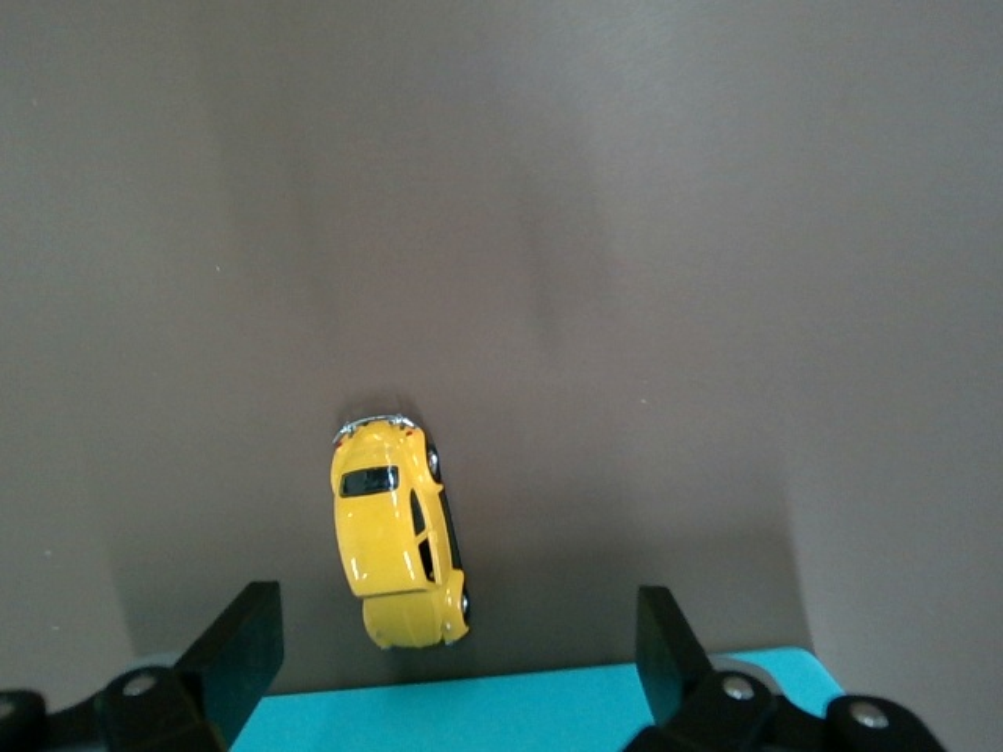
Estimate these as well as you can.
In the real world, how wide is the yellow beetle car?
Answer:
4.9 centimetres
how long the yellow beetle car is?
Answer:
10.3 centimetres
